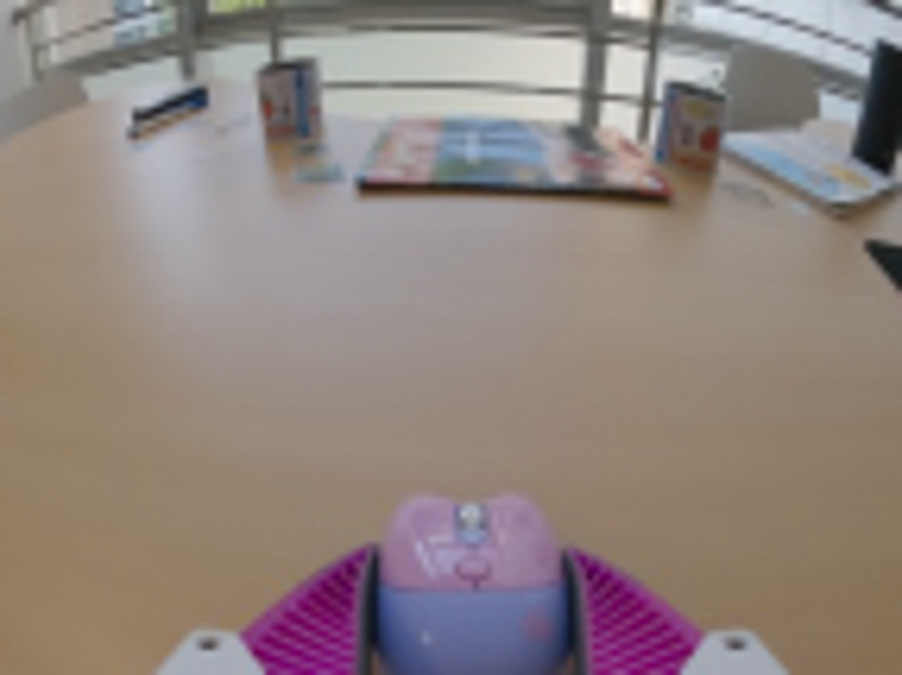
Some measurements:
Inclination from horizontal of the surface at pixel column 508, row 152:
1°
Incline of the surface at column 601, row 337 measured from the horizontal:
0°
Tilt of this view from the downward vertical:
51°
